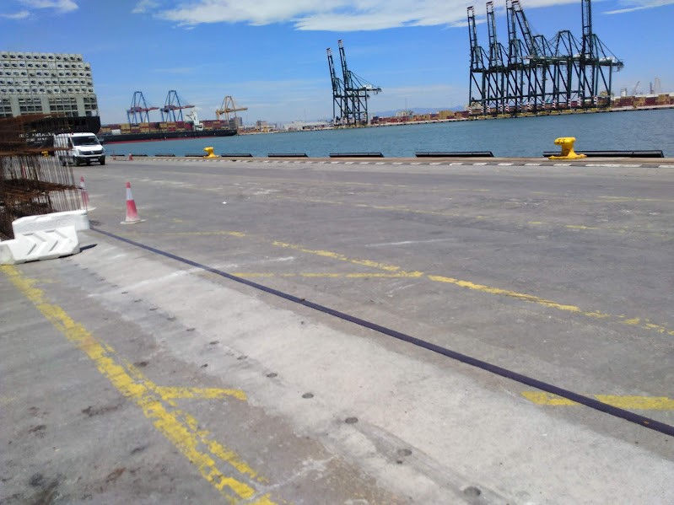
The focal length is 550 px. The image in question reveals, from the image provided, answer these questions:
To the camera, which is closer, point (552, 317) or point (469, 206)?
point (552, 317)

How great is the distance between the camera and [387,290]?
632 cm

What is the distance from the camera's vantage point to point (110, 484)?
3.09 m

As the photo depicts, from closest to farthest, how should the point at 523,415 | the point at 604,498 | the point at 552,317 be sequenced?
the point at 604,498
the point at 523,415
the point at 552,317

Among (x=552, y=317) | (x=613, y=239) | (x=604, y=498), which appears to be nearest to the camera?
(x=604, y=498)

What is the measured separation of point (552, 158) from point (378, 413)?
68.8 feet

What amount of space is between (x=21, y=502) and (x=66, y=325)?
316cm

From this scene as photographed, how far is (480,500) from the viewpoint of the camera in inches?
109

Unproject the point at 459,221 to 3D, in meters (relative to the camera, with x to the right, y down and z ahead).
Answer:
(2.32, -0.59, 10.41)

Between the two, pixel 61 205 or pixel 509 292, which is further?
pixel 61 205

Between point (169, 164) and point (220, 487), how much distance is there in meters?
38.3

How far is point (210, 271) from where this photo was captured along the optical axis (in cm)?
765

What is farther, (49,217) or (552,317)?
(49,217)

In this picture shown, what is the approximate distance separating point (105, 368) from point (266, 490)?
2356 mm

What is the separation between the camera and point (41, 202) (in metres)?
14.5

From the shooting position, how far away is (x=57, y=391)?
14.1 feet

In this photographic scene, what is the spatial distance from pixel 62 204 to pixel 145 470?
15518mm

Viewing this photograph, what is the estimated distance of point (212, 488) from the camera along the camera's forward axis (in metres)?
3.00

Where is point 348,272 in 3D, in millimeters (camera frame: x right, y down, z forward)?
(155, 265, 7191)

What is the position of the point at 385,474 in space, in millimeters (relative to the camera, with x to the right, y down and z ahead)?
(263, 1215, 3010)

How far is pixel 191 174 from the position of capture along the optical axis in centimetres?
2772

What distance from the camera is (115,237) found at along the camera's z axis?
11.1m

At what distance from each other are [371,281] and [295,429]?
339cm
